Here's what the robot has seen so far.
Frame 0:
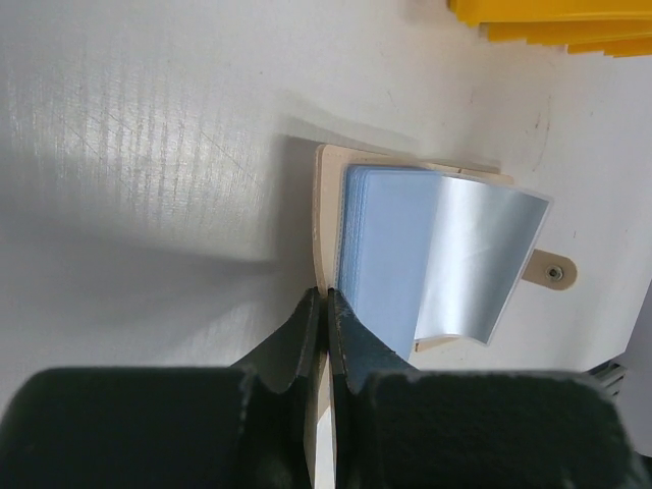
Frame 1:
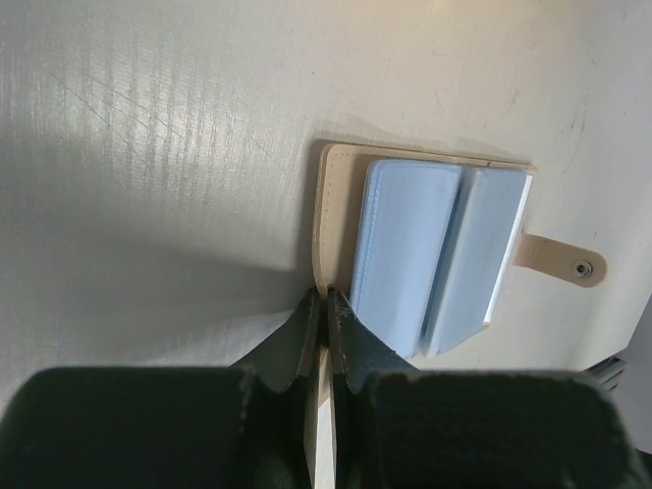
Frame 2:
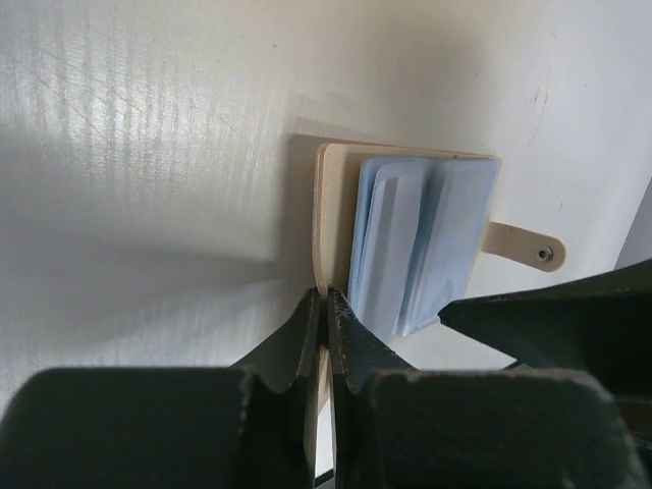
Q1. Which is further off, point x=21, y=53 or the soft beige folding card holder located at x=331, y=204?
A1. soft beige folding card holder located at x=331, y=204

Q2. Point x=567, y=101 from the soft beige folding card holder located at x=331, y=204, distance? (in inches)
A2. 9.6

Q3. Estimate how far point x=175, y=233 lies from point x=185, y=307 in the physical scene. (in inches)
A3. 1.0

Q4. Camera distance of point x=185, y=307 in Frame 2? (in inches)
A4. 5.0

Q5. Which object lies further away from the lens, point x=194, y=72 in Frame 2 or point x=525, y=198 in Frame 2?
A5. point x=525, y=198 in Frame 2

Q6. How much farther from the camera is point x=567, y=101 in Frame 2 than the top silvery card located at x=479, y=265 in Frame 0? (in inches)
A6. 3.2

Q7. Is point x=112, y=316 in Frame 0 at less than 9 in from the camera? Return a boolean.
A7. true

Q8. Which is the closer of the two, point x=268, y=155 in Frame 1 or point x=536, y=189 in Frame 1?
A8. point x=268, y=155 in Frame 1

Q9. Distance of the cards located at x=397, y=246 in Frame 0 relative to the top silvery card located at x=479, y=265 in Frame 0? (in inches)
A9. 2.6

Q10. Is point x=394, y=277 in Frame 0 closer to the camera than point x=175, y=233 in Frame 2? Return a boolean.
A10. false

